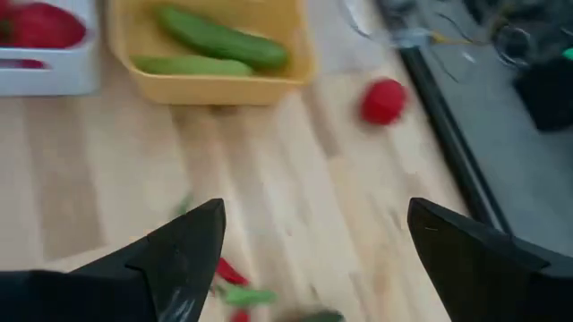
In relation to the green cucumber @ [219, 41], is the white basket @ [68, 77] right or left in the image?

left

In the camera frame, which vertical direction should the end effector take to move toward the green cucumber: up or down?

up

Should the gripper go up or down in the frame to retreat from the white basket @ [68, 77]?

down

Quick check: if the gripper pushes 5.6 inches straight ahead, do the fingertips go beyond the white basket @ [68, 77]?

No

